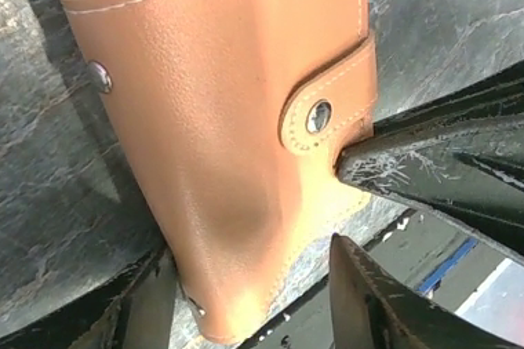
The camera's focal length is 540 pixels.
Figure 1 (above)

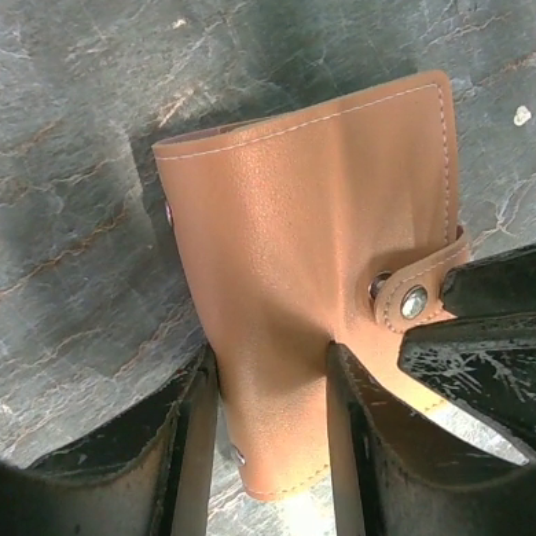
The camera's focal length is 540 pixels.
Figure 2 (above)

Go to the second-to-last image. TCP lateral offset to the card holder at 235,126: 3 mm to the left
